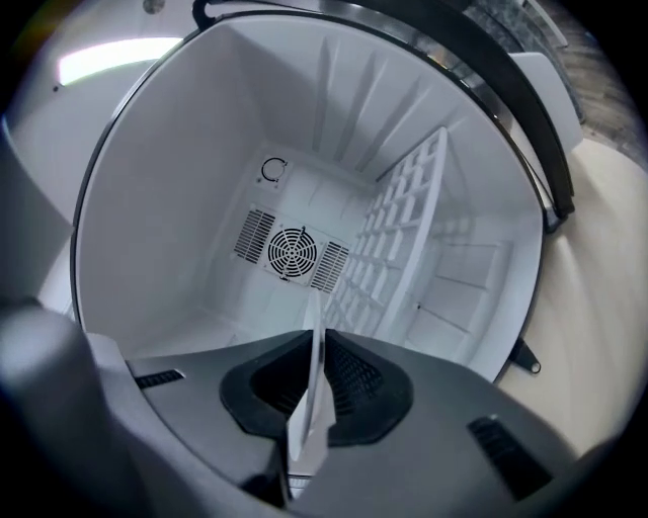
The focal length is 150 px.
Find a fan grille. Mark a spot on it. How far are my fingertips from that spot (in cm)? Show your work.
Where the fingertips would meet: pixel (313, 330), depth ≈ 10.7 cm
Fan grille: pixel (291, 249), depth ≈ 24.5 cm
Ahead = object depth - fingertip depth = 24.5 - 10.7 = 13.8 cm
Right of the fingertips ≈ -4.5 cm
Down from the fingertips ≈ -6.8 cm
Straight-line distance = √(ahead² + right² + down²) = √(13.8² + (-4.5)² + (-6.8)²) = 16.0 cm
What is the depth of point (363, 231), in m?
0.23
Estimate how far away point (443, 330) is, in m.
0.19
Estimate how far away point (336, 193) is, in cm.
25.4
